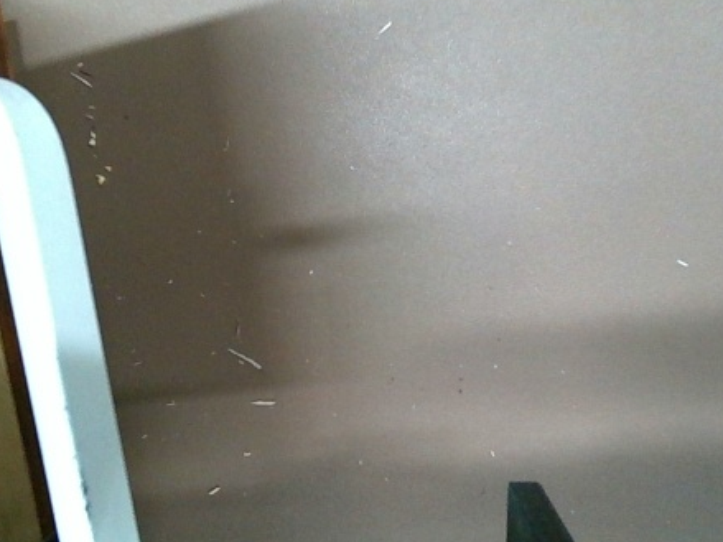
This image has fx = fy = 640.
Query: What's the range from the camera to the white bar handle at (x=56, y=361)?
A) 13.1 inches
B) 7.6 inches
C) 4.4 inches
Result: C)
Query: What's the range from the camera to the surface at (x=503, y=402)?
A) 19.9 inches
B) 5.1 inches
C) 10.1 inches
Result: C)
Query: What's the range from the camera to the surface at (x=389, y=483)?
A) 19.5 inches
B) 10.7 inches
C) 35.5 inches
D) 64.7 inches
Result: B)
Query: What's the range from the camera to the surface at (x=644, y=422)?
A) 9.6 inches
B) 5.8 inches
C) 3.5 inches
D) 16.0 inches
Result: A)
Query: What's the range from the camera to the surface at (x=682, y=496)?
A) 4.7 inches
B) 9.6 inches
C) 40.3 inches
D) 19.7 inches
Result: B)
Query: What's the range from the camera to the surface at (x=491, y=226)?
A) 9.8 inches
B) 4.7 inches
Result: A)
